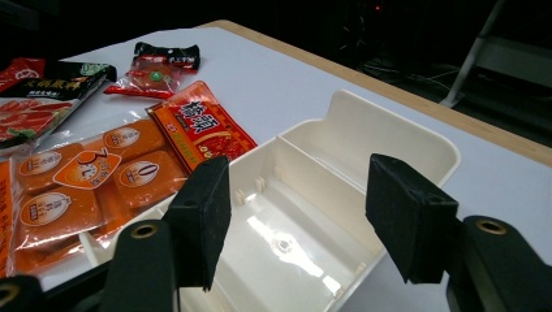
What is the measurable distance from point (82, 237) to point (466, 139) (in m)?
0.408

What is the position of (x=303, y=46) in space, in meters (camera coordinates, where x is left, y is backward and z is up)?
(-0.173, -1.719, 0.669)

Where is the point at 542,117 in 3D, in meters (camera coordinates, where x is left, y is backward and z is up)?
(-1.434, -1.512, 0.206)

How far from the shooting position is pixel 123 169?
0.285 metres

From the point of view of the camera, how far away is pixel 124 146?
310 mm

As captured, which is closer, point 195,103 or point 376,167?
point 376,167

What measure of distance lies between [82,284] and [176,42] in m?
0.586

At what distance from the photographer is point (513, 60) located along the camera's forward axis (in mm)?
1334

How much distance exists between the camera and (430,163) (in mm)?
227

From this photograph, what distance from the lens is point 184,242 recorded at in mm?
69

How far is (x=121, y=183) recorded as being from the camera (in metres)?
0.271

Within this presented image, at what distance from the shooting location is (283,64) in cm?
49.9

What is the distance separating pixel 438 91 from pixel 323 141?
1.722 m

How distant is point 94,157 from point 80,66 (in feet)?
0.729

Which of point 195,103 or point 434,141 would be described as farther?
point 195,103

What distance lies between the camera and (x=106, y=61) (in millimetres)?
494

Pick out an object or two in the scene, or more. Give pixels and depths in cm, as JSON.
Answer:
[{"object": "container", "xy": [306, 169], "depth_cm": 25.3}]

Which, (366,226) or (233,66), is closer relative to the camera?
(366,226)
